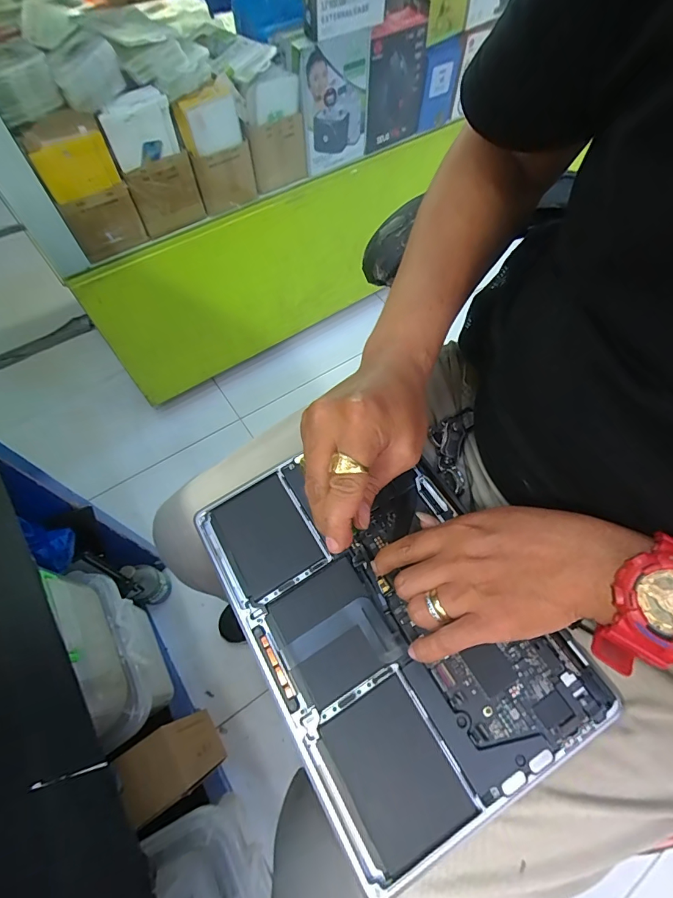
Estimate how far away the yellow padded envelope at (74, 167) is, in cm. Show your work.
Edges: (37, 174), (108, 149)
Physical span ≈ 11.5 cm
Span in the image = √((108 − 37)² + (174 − 149)²) = 75 px
Focal length ≈ 410 px
Distance from the camera = focal length × physical span / span in the image = 410 × 11.5 / 75 = 62.9 cm
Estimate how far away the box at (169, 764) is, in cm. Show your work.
Edges: (122, 800), (216, 727)
Physical span ≈ 16.6 cm
Span in the image = √((216 − 122)² + (800 − 727)²) = 119 px
Distance from the camera = focal length × physical span / span in the image = 410 × 16.6 / 119 = 57.2 cm
